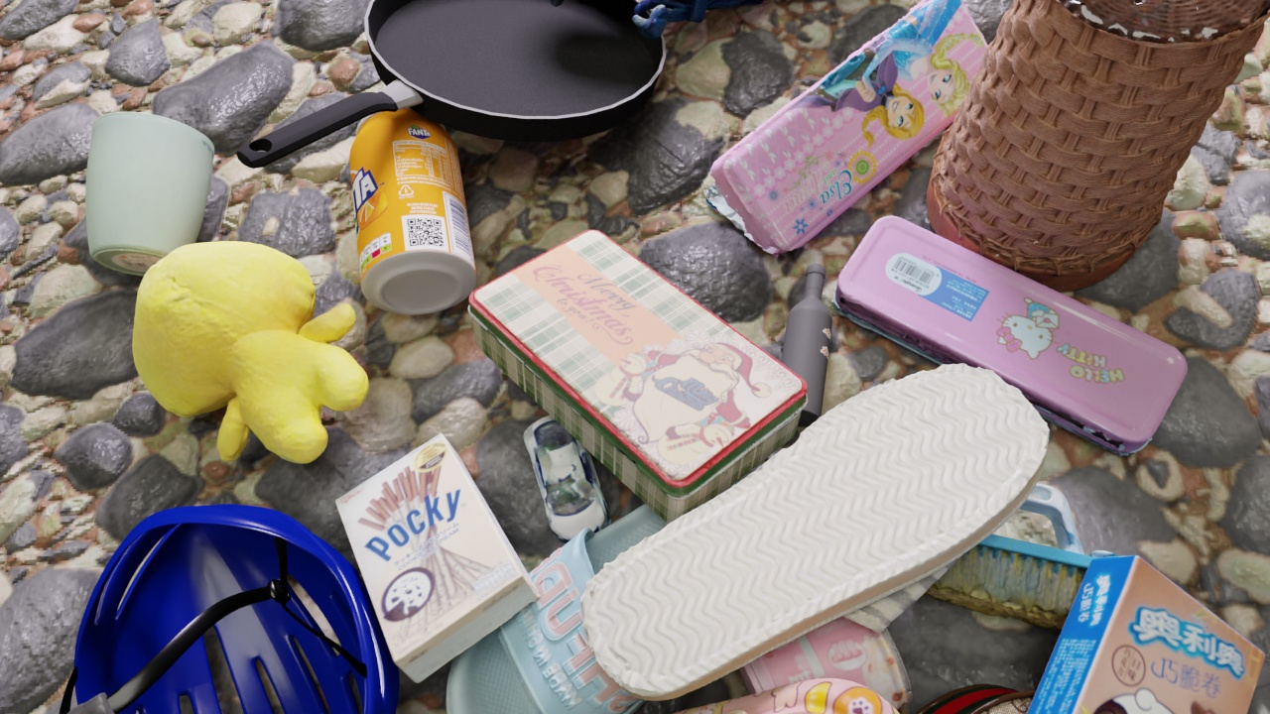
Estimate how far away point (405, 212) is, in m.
0.62
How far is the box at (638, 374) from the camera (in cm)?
57.1
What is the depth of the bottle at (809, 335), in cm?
60.3
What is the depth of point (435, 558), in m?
0.53
